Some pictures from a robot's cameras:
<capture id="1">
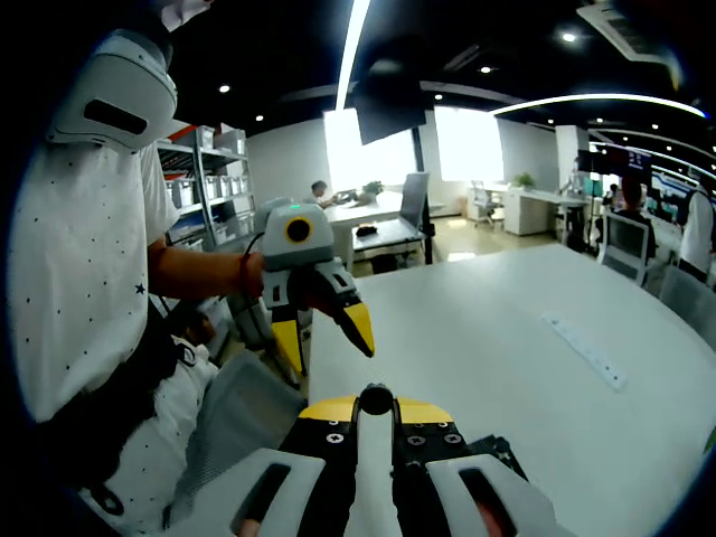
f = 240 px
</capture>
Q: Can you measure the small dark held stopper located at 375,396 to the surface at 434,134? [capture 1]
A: The vector from the small dark held stopper located at 375,396 to the surface at 434,134 has a length of 201.6 inches.
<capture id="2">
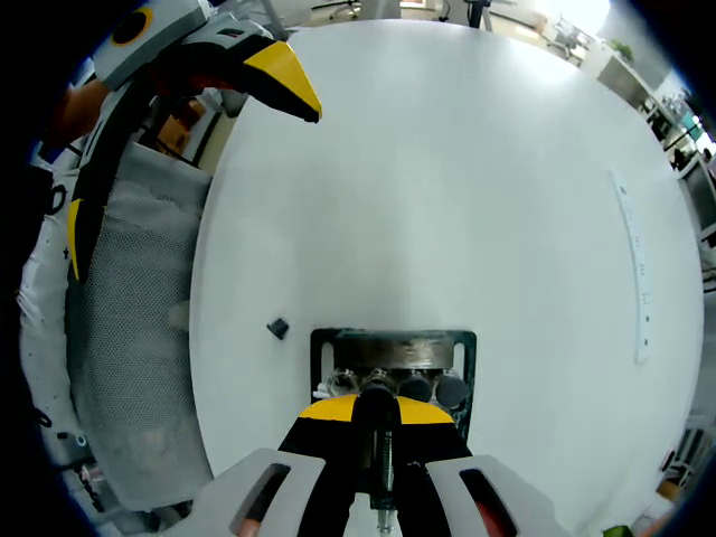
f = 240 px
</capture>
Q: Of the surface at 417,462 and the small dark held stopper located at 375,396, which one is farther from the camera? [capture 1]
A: Between the small dark held stopper located at 375,396 and the surface at 417,462, the greater distance from the camera belongs to the small dark held stopper located at 375,396.
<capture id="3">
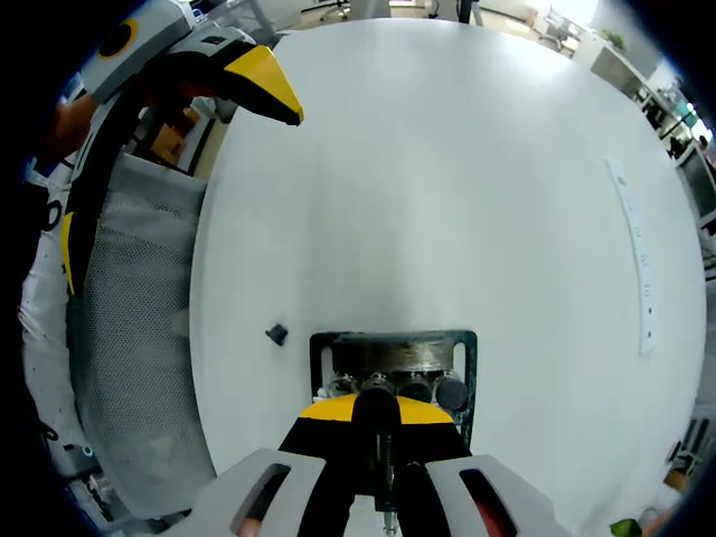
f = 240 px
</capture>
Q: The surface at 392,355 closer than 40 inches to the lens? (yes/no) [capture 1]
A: yes
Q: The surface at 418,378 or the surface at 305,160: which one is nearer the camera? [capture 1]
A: Between the surface at 418,378 and the surface at 305,160, the one more in the foreground is the surface at 418,378.
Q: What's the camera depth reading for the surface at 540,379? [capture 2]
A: From the look of it, the surface at 540,379 is 6.9 inches from the camera.
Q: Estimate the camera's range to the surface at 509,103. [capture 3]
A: The surface at 509,103 is at a depth of 8.3 inches.
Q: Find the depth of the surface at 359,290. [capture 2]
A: The surface at 359,290 sits 7.9 inches from the camera.
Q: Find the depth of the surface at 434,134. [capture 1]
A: The surface at 434,134 is at a depth of 156.6 inches.
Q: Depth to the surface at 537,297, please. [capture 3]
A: Relative to the camera, the surface at 537,297 sits at a depth of 7.2 inches.
